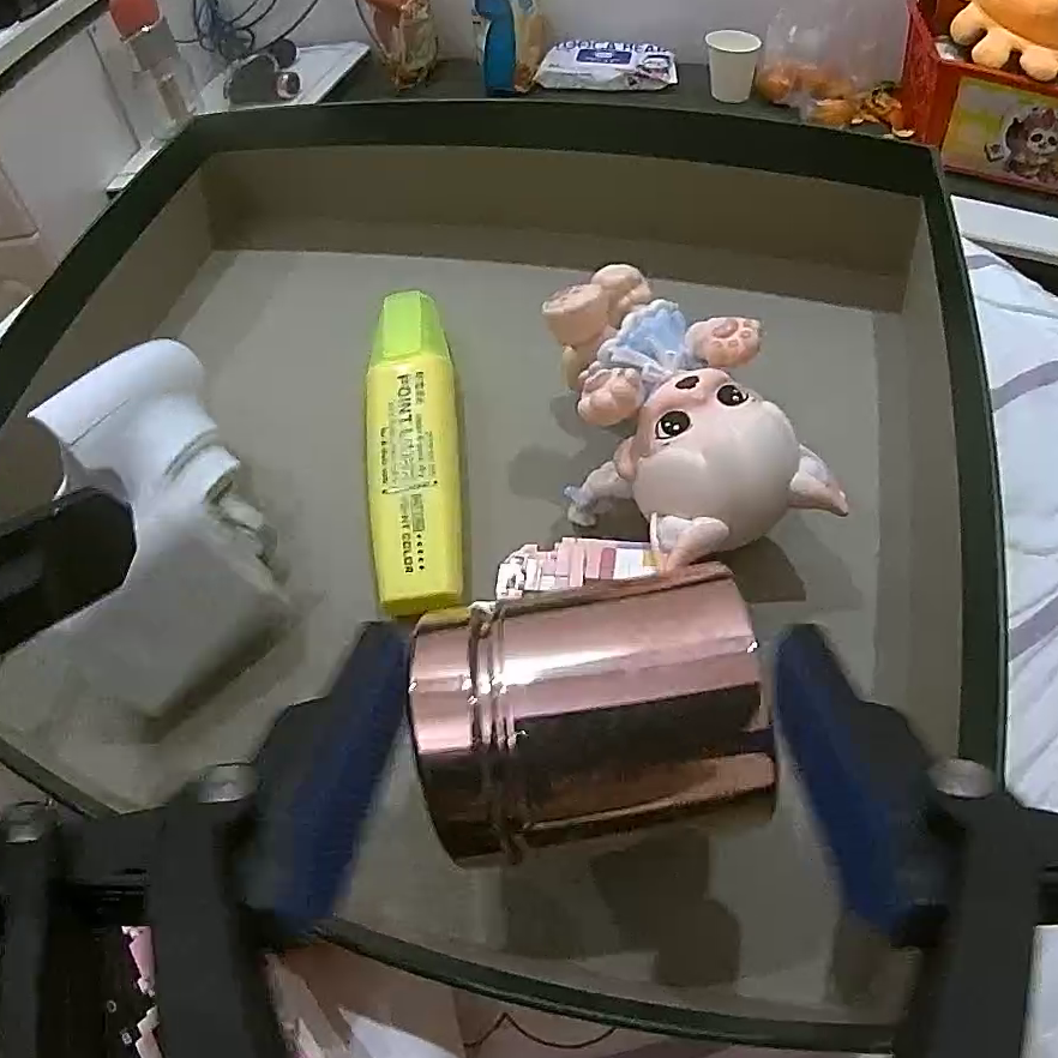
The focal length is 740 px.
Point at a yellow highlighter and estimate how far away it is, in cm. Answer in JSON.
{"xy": [410, 370], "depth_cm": 20.7}
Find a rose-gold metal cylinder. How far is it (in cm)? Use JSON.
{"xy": [597, 710], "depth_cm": 9.2}
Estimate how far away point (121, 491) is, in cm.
16.6
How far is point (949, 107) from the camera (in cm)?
73.3
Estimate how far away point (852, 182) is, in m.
0.21
